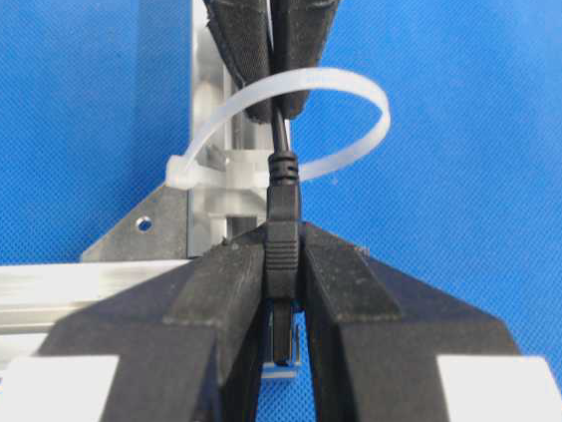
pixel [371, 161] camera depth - 8 in
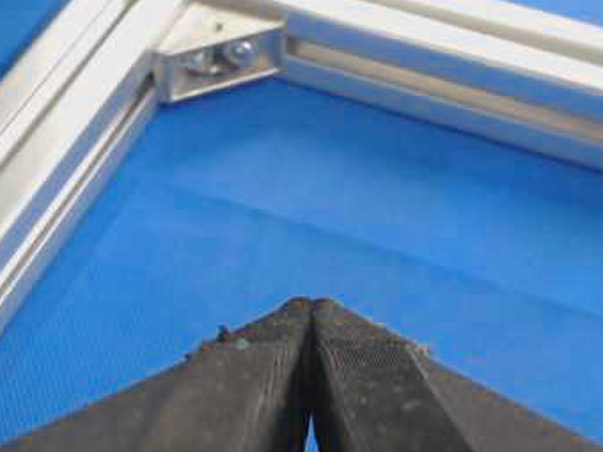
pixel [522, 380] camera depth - 11 in
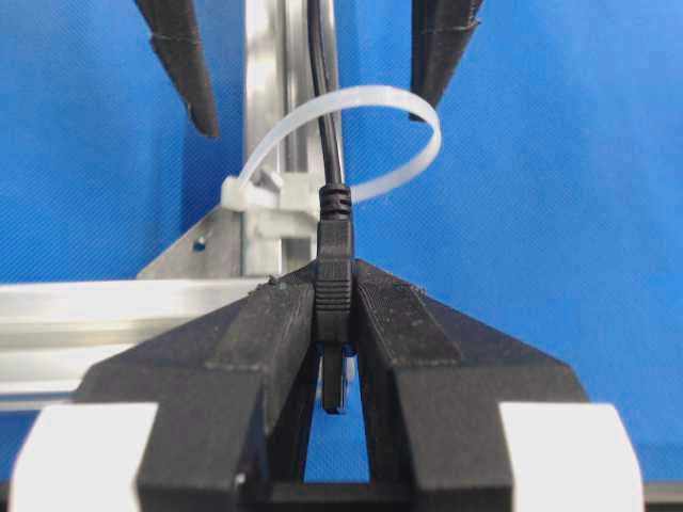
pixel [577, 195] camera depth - 9 in
